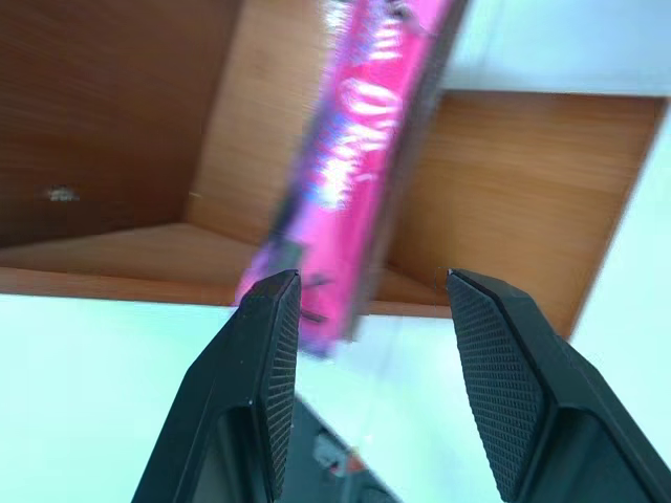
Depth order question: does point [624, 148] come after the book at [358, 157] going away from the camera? yep
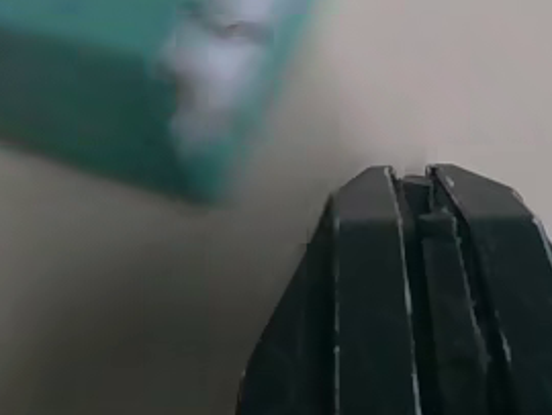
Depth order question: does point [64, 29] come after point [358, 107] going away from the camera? nope
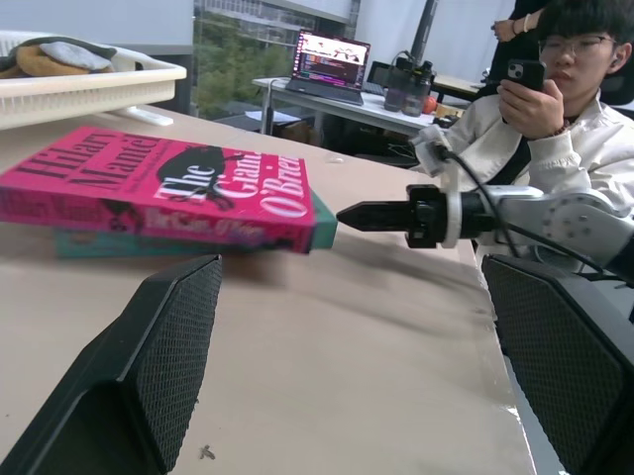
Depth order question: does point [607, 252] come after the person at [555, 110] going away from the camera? nope
